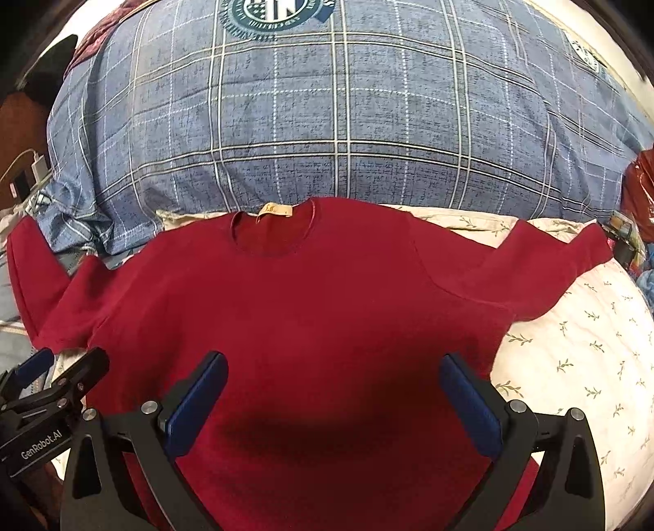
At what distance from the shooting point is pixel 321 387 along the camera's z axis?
146mm

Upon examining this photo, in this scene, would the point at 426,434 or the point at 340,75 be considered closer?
the point at 426,434

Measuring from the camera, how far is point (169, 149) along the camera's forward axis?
252 mm

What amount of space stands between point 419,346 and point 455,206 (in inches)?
9.49

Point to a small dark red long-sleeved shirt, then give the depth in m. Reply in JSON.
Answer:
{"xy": [311, 294], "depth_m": 0.202}

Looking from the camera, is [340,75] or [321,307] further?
[340,75]

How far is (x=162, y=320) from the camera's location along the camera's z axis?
0.181m

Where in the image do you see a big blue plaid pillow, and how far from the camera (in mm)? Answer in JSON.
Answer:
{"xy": [335, 123], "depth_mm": 254}

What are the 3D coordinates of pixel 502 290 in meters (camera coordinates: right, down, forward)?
(0.146, 0.010, 0.179)

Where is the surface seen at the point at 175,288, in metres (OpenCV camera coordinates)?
(-0.149, 0.009, 0.207)

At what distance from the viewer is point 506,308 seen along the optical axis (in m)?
0.161

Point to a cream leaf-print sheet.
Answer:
(581, 360)

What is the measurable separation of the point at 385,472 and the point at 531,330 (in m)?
0.171

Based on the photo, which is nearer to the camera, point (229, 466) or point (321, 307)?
point (229, 466)

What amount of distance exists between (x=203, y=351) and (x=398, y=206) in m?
0.270

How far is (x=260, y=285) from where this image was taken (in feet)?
0.688

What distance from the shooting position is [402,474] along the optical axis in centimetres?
10.2

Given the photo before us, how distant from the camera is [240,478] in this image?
0.101 meters

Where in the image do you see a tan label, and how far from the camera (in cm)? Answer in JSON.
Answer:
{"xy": [275, 210], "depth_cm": 28.4}

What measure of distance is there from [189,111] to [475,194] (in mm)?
403

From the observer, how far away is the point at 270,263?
0.228 metres
